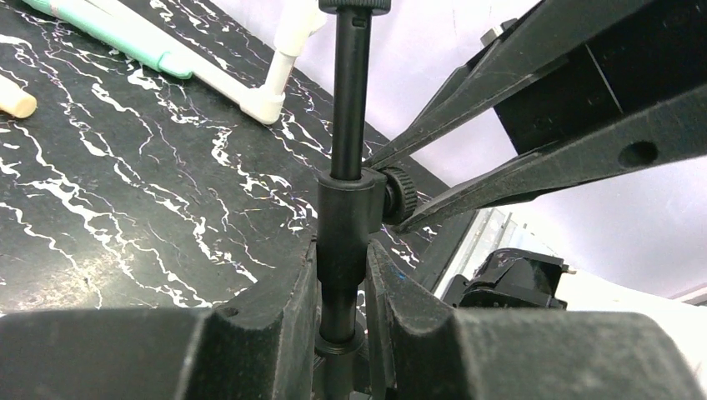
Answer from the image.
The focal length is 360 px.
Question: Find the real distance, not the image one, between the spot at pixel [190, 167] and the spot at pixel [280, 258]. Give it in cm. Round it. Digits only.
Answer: 15

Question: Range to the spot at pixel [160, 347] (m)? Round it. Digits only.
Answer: 0.03

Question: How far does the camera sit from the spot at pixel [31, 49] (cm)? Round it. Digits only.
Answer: 41

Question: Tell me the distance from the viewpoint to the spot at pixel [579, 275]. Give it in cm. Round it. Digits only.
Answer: 29

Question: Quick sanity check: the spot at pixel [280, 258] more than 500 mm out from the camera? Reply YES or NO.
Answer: NO

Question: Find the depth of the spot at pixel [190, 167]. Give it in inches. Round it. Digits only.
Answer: 16

